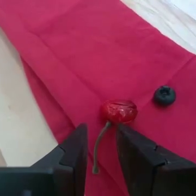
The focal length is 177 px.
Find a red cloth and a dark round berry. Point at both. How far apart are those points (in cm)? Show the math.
Red cloth: at (90, 49), depth ~ 15.6 cm
Dark round berry: at (164, 95), depth ~ 13.0 cm
Difference in the image plane ~ 6.8 cm
Depth difference = 15.6 - 13.0 = 2.6 cm
Straight-line distance = sqrt(difference in the image plane**2 + depth difference**2) = sqrt(6.8**2 + 2.6**2) = 7.3 cm
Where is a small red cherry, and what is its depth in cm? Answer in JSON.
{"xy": [118, 111], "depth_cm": 11.5}
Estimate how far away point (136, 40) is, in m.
0.161
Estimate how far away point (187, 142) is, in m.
0.118
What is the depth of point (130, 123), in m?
0.125
